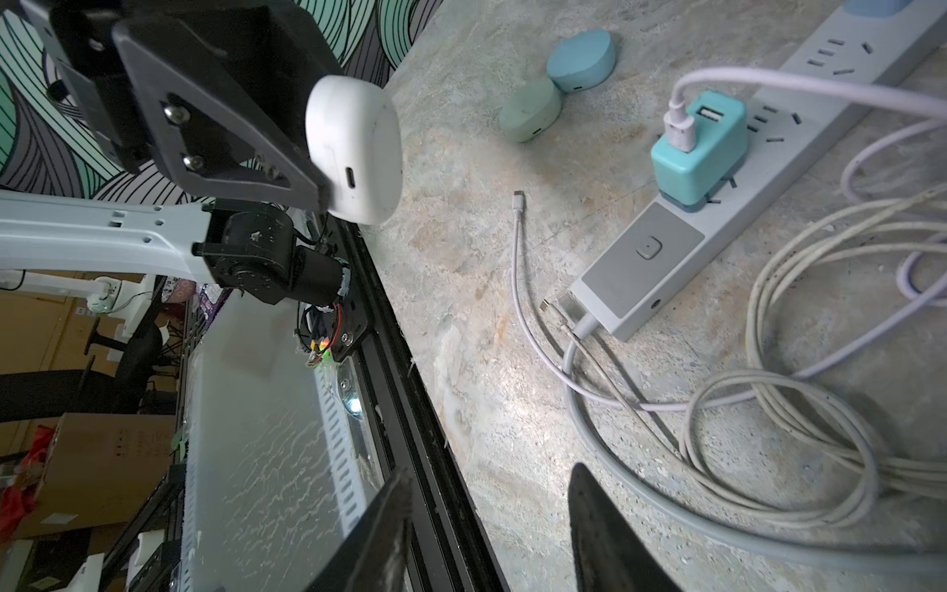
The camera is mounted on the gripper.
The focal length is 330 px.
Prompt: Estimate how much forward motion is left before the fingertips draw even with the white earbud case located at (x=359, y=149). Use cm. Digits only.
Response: 8

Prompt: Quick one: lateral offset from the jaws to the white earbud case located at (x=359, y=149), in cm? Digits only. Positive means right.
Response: -5

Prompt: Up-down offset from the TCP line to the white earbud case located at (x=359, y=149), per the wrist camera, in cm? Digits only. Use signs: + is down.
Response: -8

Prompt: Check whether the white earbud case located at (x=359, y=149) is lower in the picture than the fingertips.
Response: no

